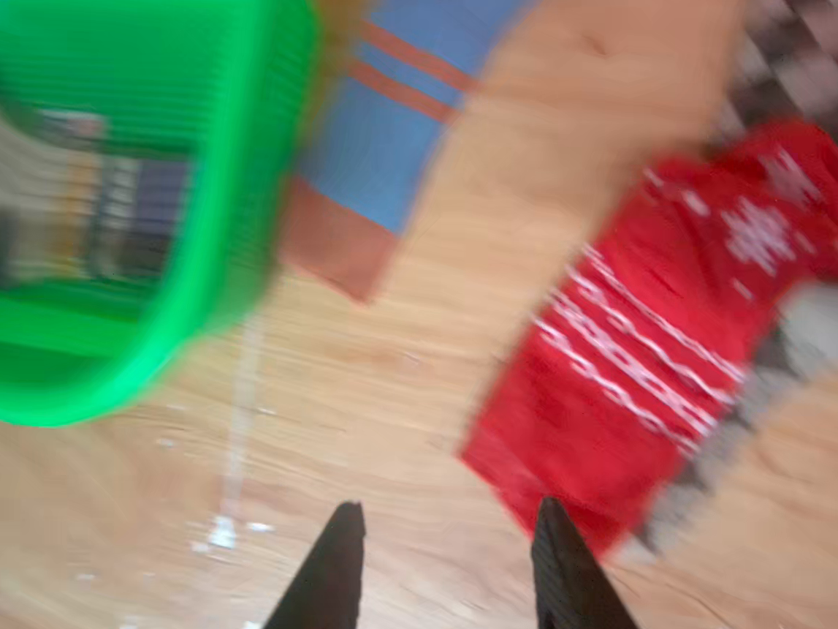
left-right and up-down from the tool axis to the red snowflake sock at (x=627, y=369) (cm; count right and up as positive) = [7.6, -5.2]
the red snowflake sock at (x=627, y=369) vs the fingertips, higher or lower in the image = higher
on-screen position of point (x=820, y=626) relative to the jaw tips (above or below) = below
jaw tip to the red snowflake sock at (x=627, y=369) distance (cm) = 14.1
